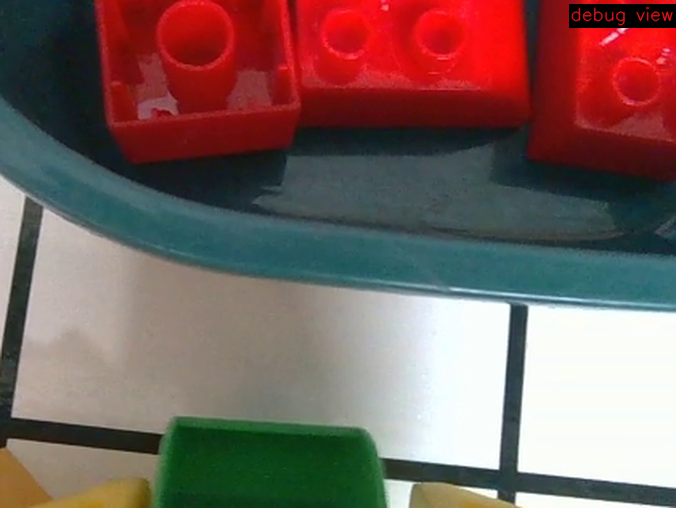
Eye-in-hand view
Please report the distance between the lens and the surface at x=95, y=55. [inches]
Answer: approximately 4.6 inches
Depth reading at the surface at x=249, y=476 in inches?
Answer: approximately 3.6 inches
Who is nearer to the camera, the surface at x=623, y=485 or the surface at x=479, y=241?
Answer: the surface at x=479, y=241
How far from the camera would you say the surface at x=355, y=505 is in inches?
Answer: approximately 3.5 inches
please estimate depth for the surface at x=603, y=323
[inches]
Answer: approximately 5.3 inches
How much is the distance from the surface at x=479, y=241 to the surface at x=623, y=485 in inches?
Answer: approximately 3.6 inches
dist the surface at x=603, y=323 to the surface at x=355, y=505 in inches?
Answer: approximately 2.8 inches
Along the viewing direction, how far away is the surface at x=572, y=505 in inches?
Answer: approximately 5.0 inches
